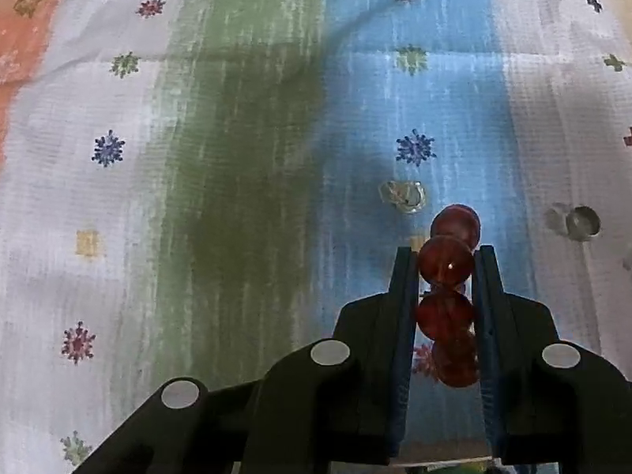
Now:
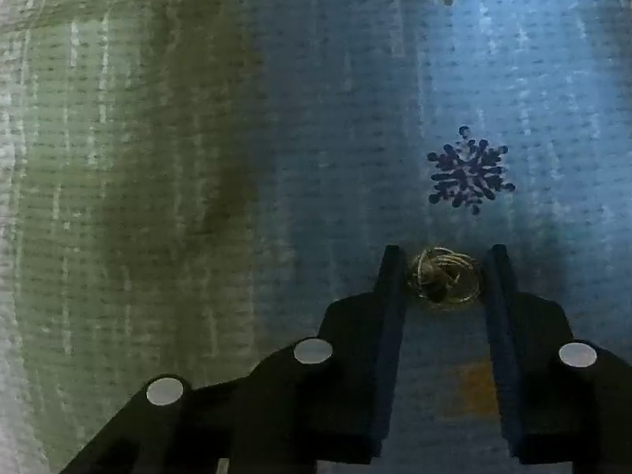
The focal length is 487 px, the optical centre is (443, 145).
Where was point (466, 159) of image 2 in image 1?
[414, 143]
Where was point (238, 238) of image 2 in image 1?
[306, 167]
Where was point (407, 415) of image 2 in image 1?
[376, 256]
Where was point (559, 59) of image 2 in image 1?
[463, 103]
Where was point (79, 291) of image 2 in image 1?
[213, 187]
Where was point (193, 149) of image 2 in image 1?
[287, 128]
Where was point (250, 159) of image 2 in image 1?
[315, 134]
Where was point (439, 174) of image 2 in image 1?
[402, 148]
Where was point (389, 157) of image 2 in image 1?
[379, 139]
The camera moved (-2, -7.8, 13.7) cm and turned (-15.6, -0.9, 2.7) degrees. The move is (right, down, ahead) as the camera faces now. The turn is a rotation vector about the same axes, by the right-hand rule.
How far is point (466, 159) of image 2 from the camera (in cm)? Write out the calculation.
Match in image 1: (414, 143)
Lens distortion: small
Corrected for the turn = (414, 143) rotated by (15.6, 0.9, -2.7) degrees = (417, 8)
Disparity in y = 8 - 159 = -151 px
Pixels from centre = 8 - 145 = -137 px
Depth = (focal length * move down - pixels from centre * move ahead) / disparity = (487 * (-7.8) - (-137) * 13.7) / (-151) = (-3798.6 - (-1876.9)) / (-151) = -1921.7 / (-151) = 12.7 cm
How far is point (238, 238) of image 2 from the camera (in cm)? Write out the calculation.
Match in image 1: (306, 167)
Lens distortion: too large to triangulate
Estimated depth ~ 11.3 cm
